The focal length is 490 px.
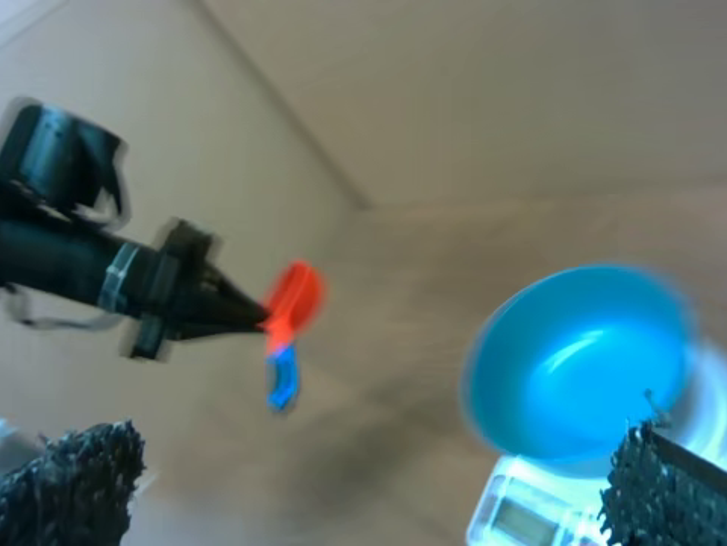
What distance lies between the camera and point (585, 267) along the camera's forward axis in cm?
38.9

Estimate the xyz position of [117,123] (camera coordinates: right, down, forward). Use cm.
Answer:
(-42.7, -26.0, 86.5)

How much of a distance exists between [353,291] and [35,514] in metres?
0.811

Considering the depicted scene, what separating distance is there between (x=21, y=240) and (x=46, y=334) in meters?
0.625

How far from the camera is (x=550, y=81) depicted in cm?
54.6

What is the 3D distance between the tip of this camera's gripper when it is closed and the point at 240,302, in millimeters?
329

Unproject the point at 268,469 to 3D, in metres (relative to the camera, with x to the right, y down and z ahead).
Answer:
(-0.130, 0.270, 0.682)

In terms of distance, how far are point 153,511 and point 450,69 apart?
32.29 inches

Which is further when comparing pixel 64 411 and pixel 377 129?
pixel 64 411

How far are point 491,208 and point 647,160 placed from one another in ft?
0.828

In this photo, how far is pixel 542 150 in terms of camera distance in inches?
24.93

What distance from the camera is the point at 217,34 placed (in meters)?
0.911

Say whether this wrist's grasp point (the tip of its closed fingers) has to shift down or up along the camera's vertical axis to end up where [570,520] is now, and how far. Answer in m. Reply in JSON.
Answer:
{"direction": "down", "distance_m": 0.145}

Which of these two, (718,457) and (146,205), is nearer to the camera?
(718,457)

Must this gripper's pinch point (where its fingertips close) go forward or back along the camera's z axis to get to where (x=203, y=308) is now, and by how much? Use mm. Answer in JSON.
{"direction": "forward", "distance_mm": 280}

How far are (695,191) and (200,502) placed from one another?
2.521 feet

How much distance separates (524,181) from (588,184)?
98 mm

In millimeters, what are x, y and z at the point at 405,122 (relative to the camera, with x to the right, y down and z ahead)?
(67, -238, 774)

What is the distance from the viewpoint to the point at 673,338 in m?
0.343

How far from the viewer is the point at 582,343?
41.7 centimetres

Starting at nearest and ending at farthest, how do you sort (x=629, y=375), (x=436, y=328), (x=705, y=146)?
(x=629, y=375) → (x=705, y=146) → (x=436, y=328)

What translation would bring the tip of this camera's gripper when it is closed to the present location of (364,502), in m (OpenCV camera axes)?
(-0.002, 0.210, 0.430)

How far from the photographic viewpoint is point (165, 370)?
971 mm

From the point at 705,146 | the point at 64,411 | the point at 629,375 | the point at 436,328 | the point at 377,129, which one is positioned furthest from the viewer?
the point at 64,411

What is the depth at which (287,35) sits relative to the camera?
0.794 metres

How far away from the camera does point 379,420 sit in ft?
1.953

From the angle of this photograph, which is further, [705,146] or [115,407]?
[115,407]
